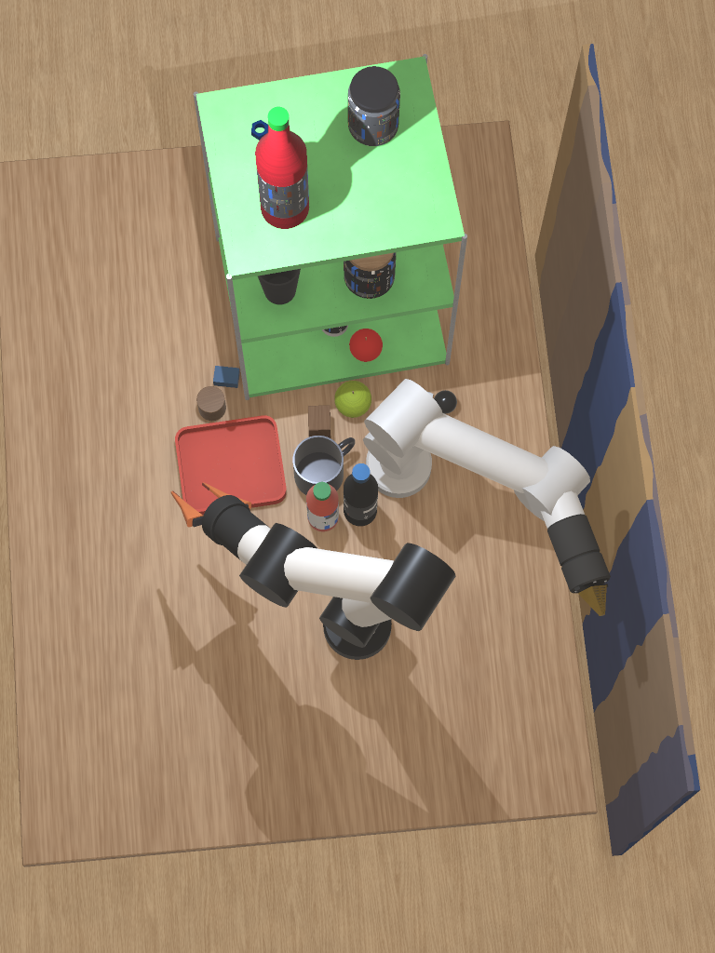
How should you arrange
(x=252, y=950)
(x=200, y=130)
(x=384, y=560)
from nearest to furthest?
(x=384, y=560) < (x=200, y=130) < (x=252, y=950)

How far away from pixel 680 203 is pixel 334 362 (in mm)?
1232

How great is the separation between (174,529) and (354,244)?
0.715 metres

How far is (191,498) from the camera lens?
11.530 feet

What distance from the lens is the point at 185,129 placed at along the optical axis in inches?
176.97

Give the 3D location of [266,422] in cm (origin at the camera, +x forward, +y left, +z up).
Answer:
(355.7, 16.4, 9.8)

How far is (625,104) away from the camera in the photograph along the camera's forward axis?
451.9 cm

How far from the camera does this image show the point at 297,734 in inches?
133.60

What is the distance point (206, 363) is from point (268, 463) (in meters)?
0.224

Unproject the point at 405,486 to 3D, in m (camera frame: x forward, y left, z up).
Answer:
(3.489, -0.085, -0.017)

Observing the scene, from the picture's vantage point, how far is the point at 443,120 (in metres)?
4.505

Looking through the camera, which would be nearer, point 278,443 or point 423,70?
point 423,70

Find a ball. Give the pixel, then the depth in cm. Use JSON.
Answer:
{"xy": [446, 401], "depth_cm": 352.9}

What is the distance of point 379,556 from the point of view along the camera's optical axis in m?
3.488

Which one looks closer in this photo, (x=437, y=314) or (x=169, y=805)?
(x=169, y=805)

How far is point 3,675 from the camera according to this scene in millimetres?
4122

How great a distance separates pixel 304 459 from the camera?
3536 mm

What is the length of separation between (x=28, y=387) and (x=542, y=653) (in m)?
1.044
